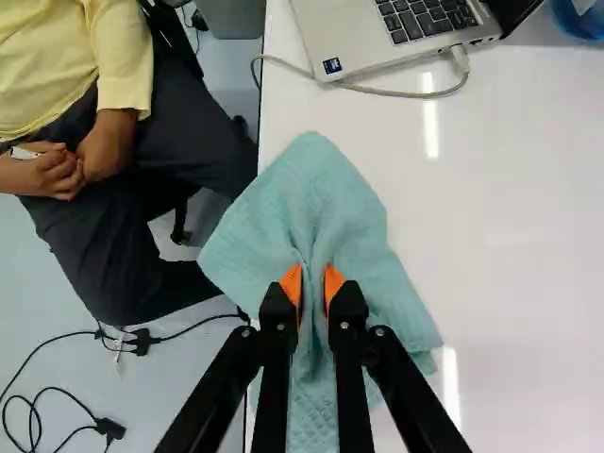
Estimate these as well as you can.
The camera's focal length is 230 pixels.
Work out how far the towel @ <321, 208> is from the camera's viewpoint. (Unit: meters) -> 0.201
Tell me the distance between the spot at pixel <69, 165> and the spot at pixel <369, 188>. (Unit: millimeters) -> 539
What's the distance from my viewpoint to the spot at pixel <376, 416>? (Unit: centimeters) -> 19.4
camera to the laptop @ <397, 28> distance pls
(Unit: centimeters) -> 25.2
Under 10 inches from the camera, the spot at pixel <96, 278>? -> no
